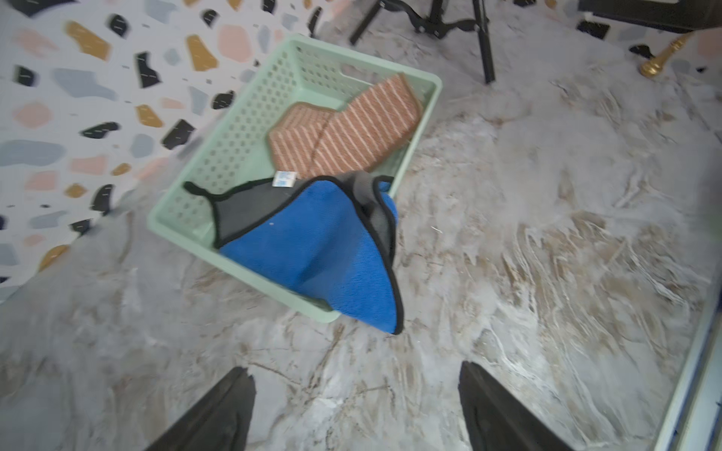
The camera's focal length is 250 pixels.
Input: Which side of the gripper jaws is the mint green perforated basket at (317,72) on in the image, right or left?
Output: left
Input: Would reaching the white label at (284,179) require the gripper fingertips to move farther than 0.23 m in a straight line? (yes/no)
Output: yes
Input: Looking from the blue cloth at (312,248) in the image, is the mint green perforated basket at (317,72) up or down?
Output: up
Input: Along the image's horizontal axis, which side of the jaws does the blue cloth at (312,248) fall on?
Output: left
